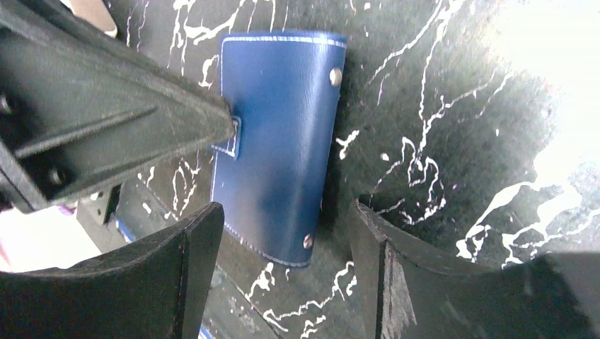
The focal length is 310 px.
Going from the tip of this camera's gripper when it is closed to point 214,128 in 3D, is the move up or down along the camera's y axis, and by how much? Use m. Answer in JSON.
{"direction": "up", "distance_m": 0.038}

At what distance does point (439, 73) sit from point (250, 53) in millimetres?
83

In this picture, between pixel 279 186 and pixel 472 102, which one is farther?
pixel 279 186

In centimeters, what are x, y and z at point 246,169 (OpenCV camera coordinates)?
(-2.8, -0.2, 15.7)

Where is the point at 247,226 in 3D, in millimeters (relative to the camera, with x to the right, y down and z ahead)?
(-28, 29, 163)

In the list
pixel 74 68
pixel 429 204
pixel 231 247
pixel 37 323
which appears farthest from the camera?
pixel 231 247

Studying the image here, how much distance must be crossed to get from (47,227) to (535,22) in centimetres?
51.1

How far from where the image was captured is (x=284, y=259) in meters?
0.146

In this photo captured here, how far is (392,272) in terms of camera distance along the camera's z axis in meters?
0.082

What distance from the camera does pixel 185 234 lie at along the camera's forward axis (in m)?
0.101

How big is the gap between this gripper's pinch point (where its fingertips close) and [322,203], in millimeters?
24

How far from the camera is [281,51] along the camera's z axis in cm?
12.8

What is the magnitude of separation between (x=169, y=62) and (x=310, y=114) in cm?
13.0

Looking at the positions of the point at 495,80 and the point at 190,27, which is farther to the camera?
the point at 190,27

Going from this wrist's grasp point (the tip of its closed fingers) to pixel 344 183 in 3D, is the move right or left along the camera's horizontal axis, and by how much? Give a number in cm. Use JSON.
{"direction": "right", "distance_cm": 3.0}

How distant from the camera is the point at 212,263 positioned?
0.130 m

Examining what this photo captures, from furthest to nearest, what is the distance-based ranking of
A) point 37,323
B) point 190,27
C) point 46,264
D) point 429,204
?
point 46,264
point 190,27
point 429,204
point 37,323

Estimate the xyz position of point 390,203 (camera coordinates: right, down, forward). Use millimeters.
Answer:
(42, 15, 143)

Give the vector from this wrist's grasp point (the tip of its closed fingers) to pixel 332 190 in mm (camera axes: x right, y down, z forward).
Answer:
(24, -8, 9)

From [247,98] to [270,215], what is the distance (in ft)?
0.190

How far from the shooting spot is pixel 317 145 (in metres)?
0.132

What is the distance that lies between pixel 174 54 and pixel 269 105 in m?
0.103

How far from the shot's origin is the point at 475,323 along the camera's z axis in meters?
0.050

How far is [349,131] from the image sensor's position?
0.147m

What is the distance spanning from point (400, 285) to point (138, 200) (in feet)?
0.820

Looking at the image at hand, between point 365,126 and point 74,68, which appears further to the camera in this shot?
point 365,126

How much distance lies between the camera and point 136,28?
21.5cm
